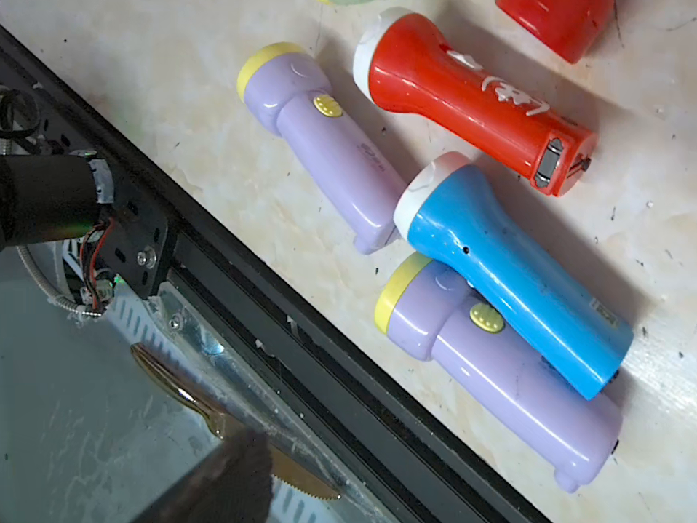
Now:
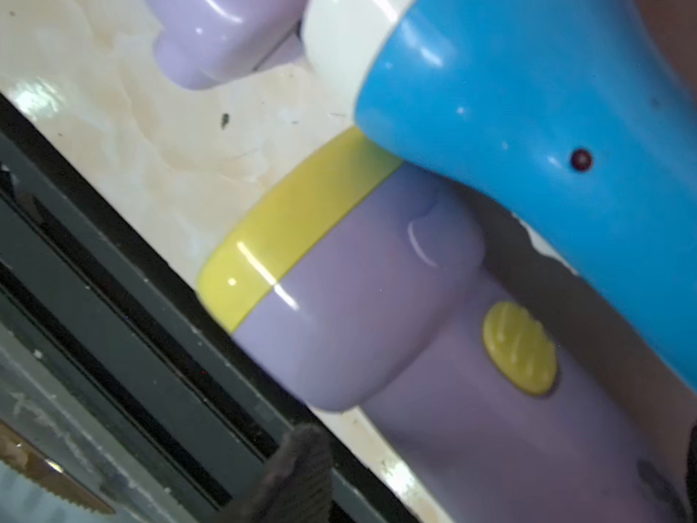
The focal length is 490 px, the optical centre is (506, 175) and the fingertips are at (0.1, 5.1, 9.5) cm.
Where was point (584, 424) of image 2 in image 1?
[512, 340]
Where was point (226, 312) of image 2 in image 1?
[381, 324]
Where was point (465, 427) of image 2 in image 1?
[468, 348]
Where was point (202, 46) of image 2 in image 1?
[368, 237]
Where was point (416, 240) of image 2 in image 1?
[439, 282]
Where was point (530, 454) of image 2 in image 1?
[492, 354]
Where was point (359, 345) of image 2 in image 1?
[424, 325]
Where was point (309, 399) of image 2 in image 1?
[412, 356]
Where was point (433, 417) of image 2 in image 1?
[455, 347]
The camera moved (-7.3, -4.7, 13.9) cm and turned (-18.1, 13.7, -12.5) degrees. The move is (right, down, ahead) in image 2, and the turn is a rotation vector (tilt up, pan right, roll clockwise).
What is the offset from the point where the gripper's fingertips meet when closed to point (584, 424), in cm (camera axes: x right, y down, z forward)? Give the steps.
Match in image 1: (512, 340)
Lens distortion: small
Corrected for the turn = (512, 340) rotated by (18.1, -13.7, 12.5) degrees = (377, 167)
Shift in y = 167 - 424 = -257 px
Pixels from centre = 167 - 175 = -8 px
Depth = (focal length * move down - pixels from centre * move ahead) / shift = (490 * (-4.7) - (-8) * 13.9) / (-257) = (-2303 - (-111.2)) / (-257) = -2191.8 / (-257) = 8.5 cm
Right of the camera: about 1.4 cm
Down from the camera: about 4.1 cm
Offset = (right, down, depth) - fingertips = (1.4, 4.1, 8.5) - (0.1, 5.1, 9.5) = (1.3, -1.0, -1.0) cm
Between the fingers? maybe
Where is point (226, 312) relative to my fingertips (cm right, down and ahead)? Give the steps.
Match in image 1: (381, 324)
Lens distortion: small, but non-square pixels can throw off triangulation
Depth: about 7.8 cm
Right of the camera: about -4.5 cm
Down from the camera: about 2.0 cm
Offset = (right, down, depth) - fingertips = (-4.5, 2.0, 7.8) - (0.1, 5.1, 9.5) = (-4.6, -3.1, -1.7) cm
Between the fingers? no
